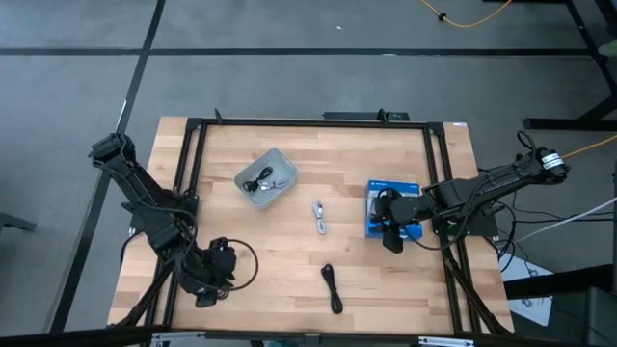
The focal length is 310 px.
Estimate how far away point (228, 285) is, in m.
0.812
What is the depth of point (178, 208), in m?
0.921
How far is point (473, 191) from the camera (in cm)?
71.2
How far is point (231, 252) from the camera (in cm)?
75.8
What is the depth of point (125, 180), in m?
0.665
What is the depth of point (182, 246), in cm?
67.6
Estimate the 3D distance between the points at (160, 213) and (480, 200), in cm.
83.4
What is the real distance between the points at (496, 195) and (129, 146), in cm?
94.2
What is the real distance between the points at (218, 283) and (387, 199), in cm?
48.2
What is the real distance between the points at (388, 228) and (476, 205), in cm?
27.4
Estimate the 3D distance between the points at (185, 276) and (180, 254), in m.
0.053
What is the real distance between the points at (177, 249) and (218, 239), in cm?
16.7
